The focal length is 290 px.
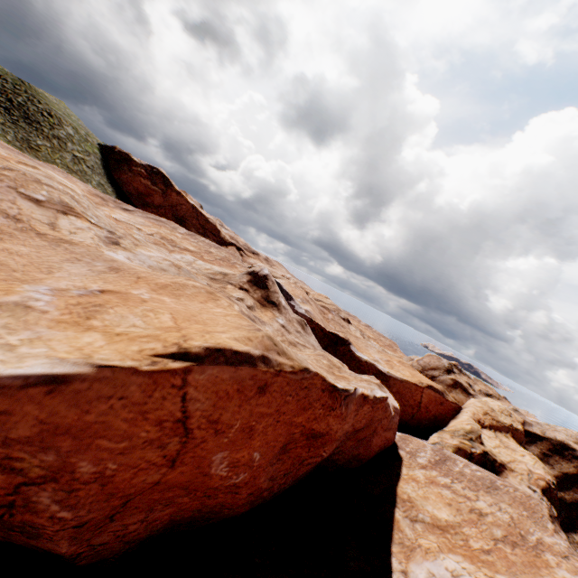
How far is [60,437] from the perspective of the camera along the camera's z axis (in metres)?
5.66

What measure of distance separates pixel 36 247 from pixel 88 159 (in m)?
39.6

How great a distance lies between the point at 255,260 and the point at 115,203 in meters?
29.2

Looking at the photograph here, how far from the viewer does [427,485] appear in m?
18.3

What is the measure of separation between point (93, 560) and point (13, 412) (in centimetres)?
771

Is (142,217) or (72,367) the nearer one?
(72,367)

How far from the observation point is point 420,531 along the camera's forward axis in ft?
51.0

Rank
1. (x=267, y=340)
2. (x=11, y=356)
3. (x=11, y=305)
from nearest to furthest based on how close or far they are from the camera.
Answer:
(x=11, y=356)
(x=11, y=305)
(x=267, y=340)

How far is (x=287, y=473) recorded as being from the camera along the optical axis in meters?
13.2

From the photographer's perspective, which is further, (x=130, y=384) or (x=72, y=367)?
(x=130, y=384)

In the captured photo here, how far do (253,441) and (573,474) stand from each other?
146 ft

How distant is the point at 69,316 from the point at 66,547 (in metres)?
5.98

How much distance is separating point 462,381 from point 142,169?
64.0 metres

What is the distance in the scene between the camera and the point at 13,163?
1625cm

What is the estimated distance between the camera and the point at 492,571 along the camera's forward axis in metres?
13.6

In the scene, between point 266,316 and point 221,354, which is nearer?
point 221,354

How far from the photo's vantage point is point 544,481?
1009 inches

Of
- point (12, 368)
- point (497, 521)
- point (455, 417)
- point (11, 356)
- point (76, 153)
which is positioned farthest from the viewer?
point (76, 153)

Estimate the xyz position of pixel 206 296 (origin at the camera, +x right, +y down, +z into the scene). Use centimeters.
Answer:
(-352, 33, 1230)

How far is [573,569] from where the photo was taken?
1349 centimetres

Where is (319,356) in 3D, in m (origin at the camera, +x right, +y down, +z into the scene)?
(2.04, 4.54, 19.48)

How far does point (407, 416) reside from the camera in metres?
32.3

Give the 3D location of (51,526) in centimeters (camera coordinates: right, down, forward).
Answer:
(-558, 556, 678)
